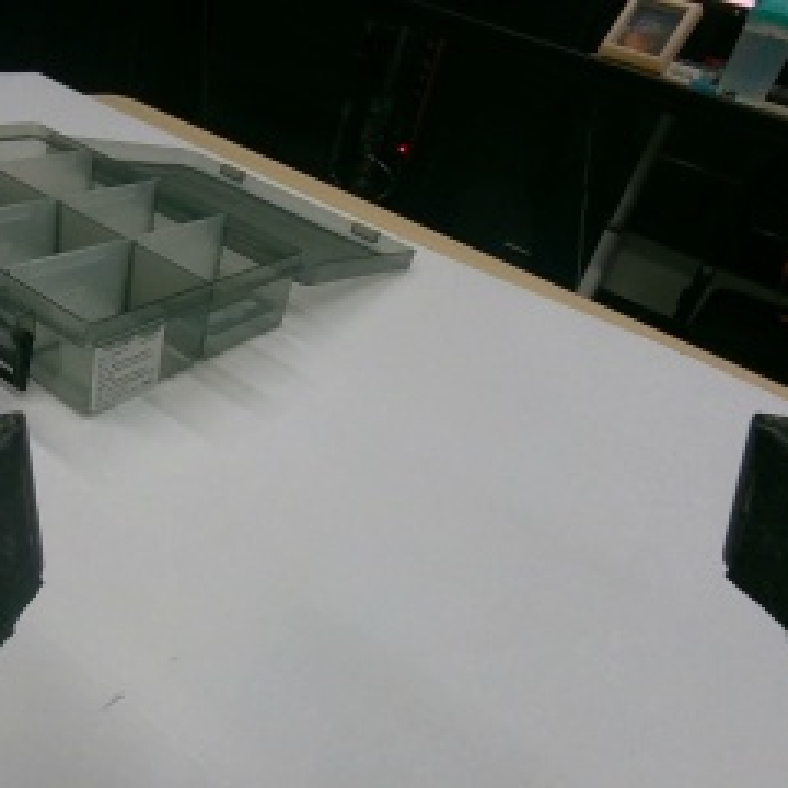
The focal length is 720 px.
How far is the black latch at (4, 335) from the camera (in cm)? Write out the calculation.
Physical span ≈ 2.9 cm
Edge pixels: (4, 300), (4, 379)
Apparent span = 379 - 300 = 79 px
Distance = focal length · physical span / apparent span = 720 · 2.9 / 79 = 26.4 cm
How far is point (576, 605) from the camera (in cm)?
23.9
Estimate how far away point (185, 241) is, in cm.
32.8
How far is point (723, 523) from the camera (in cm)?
29.7
